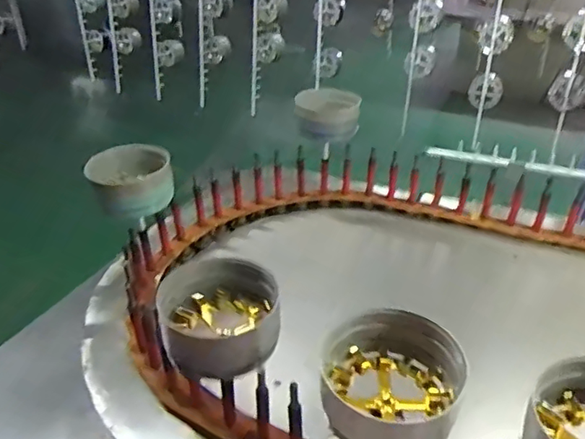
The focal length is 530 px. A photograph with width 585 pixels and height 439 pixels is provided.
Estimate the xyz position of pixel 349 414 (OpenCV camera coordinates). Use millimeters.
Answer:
(55, 188, 514)

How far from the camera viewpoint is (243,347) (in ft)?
1.907

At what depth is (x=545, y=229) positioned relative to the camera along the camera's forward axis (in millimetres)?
1099

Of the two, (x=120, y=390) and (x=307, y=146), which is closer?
(x=120, y=390)

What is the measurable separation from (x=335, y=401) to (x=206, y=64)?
2.535m

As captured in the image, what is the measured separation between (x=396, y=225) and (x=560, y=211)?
1.092ft

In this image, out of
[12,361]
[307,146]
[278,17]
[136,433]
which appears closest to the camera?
[136,433]

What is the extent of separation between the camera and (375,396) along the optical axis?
0.557 metres

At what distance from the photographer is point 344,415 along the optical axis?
515 mm

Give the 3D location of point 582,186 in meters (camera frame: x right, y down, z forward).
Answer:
(0.570, -0.065, 1.050)

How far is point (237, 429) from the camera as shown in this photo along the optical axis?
0.708 metres

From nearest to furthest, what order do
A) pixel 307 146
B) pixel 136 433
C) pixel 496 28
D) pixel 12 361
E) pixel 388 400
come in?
1. pixel 388 400
2. pixel 136 433
3. pixel 12 361
4. pixel 307 146
5. pixel 496 28

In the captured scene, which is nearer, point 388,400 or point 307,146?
point 388,400

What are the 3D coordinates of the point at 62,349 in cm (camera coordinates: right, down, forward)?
(-45.5, 25.8, 105.7)

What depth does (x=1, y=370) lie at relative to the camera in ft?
3.386

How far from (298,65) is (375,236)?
1735 millimetres

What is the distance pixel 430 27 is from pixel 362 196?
135.5 centimetres

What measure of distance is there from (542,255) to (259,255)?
58.7cm

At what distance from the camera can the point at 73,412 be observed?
0.970m

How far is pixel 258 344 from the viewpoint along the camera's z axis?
0.584m

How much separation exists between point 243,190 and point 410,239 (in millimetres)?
390

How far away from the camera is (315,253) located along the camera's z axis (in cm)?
121.1

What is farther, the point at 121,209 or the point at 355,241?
the point at 355,241
